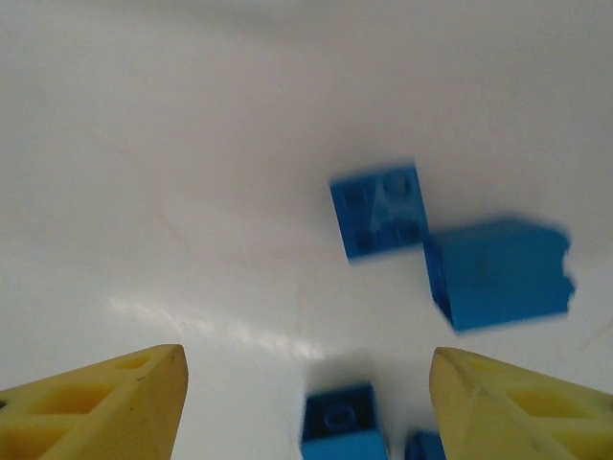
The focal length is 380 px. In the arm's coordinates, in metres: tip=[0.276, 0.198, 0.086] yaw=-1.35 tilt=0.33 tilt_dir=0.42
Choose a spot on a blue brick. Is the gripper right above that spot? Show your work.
Blue brick: at (344, 425)
Where the gripper would land: (320, 283)
Error right in the picture ≈ 0.011 m
Error up in the picture ≈ -0.053 m
Picture right, in the arm's axes = (cos(yaw), sin(yaw)) = (cos(-1.35), sin(-1.35)) = (0.219, -0.976)
Picture up, in the arm's axes = (-sin(yaw), cos(yaw)) = (0.976, 0.219)
Move = error right · picture right + error up · picture up = 0.011 · (0.219, -0.976) + (-0.053) · (0.976, 0.219) = (-0.049, -0.022) m
New position = tip + move = (0.276, 0.198) + (-0.049, -0.022) = (0.227, 0.176) m
Distance to move = √((-0.049)² + (-0.022)²) = 0.054 m
Lined up (within 0.02 m)? 0.054 ≥ 0.02, so no
